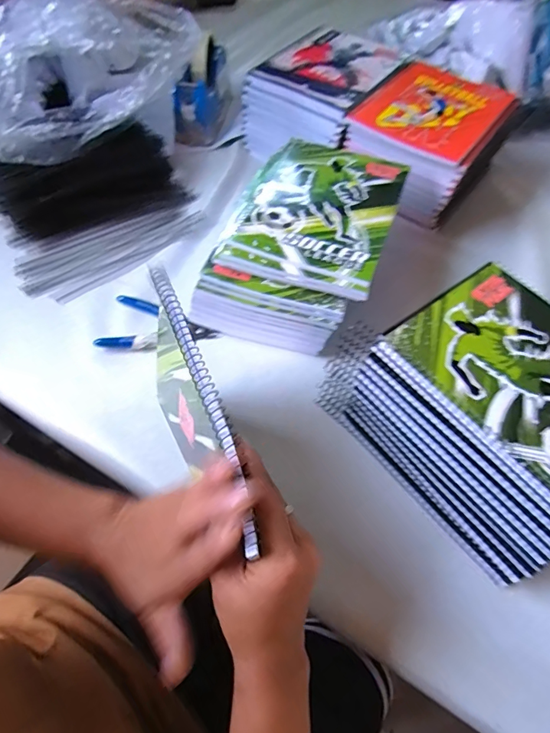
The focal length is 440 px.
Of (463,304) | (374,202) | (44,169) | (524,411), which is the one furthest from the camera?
(44,169)

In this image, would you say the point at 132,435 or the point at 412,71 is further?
the point at 412,71

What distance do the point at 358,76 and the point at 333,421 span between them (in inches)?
18.50

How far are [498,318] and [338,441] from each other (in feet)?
0.58

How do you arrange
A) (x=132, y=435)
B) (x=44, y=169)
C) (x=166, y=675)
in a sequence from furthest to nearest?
(x=44, y=169)
(x=132, y=435)
(x=166, y=675)

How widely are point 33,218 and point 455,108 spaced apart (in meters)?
0.55

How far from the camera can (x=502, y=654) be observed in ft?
1.11

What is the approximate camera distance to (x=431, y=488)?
1.251 ft

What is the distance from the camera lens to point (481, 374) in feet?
1.11

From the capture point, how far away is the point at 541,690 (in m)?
0.33

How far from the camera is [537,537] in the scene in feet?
1.02

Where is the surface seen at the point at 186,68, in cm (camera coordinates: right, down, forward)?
(-12.5, -42.0, 62.7)

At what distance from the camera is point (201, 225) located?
583mm

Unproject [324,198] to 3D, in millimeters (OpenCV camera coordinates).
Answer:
(53, -180, 473)

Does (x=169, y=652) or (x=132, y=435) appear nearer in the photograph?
(x=169, y=652)

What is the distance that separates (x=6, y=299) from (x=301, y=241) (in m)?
0.34

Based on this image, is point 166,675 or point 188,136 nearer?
point 166,675

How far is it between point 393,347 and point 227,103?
0.60 meters

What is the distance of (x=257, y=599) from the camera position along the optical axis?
247 mm

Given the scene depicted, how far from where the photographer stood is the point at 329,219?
1.497 ft

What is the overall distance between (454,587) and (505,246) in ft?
1.45

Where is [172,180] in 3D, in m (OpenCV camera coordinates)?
(-0.143, -0.260, 0.622)

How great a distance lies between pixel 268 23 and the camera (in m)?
0.90
